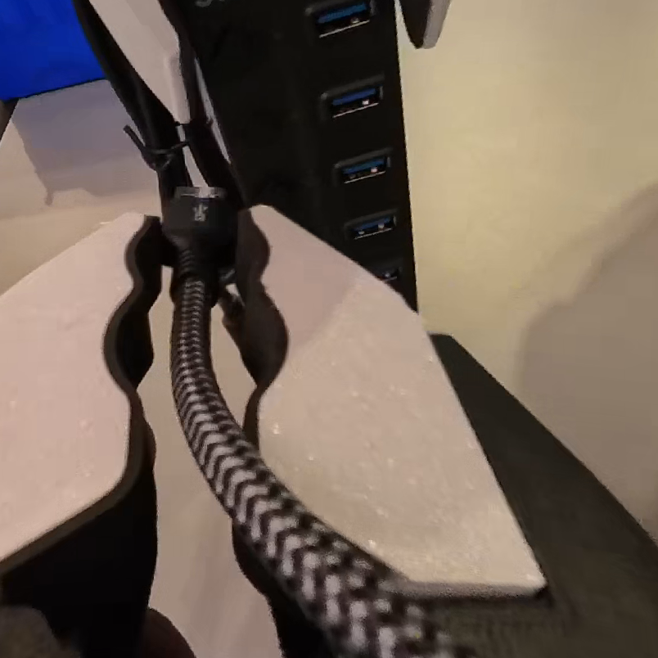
Q: What's the range from the camera to the black USB hub seen at (x=295, y=81) (metres)?
A: About 0.149 metres.
Q: For this image, determine the depth of the white table seen at (x=643, y=251). I need it in metres.
A: Maybe 0.277 metres.
Q: I'd like to know the distance between the spot at (x=389, y=127) and the blue bin seen at (x=22, y=5). I need it in metres.
A: Estimated: 0.323 metres.
Q: How far is the spot at (x=438, y=155) away from the spot at (x=515, y=367) (metres)?
A: Estimated: 0.118 metres.
Q: Using depth, how far is the black USB hub seen at (x=295, y=81) from the white table seen at (x=643, y=251) (metres)?
A: approx 0.179 metres
Q: the depth at the blue bin seen at (x=22, y=5) (metres)?
A: I'd estimate 0.365 metres.
